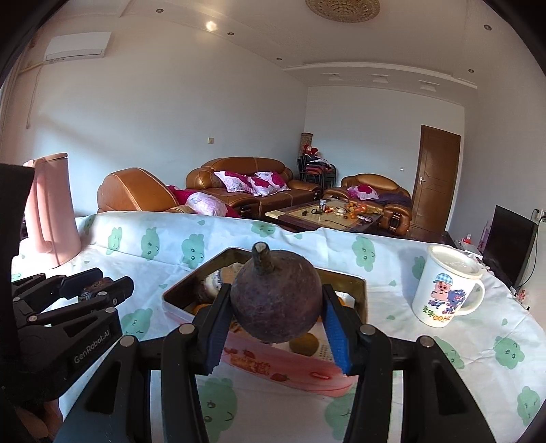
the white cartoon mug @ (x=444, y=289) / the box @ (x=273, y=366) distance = 22.6 cm
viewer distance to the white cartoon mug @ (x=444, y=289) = 19.7 cm
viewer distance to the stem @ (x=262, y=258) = 9.4 cm
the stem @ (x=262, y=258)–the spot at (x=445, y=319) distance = 28.9 cm
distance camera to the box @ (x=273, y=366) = 14.8 cm
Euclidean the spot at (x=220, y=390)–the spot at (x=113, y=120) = 253.9 cm
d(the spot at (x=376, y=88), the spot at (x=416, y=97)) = 89.1 cm
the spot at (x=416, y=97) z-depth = 283.7 cm
